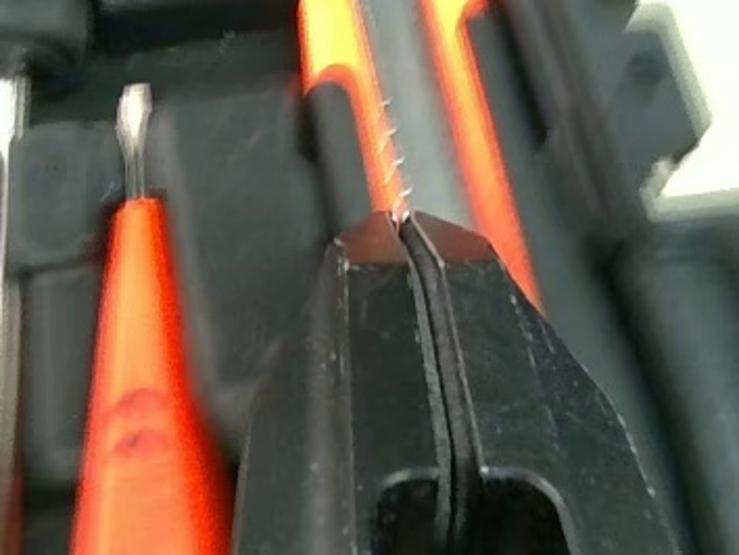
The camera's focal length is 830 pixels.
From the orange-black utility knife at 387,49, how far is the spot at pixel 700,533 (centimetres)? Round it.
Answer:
about 7 cm
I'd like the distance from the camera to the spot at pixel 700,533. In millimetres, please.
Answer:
about 98 mm
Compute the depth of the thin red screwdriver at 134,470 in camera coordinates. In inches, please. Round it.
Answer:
about 4 in
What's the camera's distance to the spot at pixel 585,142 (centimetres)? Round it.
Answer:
about 11 cm
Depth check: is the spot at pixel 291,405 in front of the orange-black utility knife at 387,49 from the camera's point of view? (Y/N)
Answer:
Y
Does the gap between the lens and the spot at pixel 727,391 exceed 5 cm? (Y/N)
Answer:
Y
